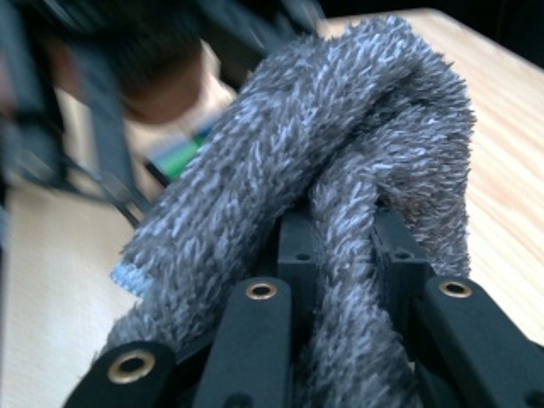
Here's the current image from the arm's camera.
[request] Find which of the point at (x=152, y=240) and the point at (x=29, y=223) lies farther from the camera.
[reply] The point at (x=29, y=223)
[request] How far does the point at (x=167, y=211) sit from the point at (x=519, y=130), in millimeters? Roughly is fine. Write numbers in words.
[reply] Three hundred ninety-seven millimetres
[request] ok so the point at (x=519, y=130) and the point at (x=65, y=337), which one is further away from the camera in this shot
[reply] The point at (x=519, y=130)
[request] Compare the depth of the point at (x=366, y=351) and the point at (x=4, y=277). Which is farther?
[reply] The point at (x=4, y=277)
[request] Estimate how far from the lens the point at (x=167, y=211) is. Use millimeters. Roughly is fine. Write numbers in words.
[reply] Eighty-two millimetres
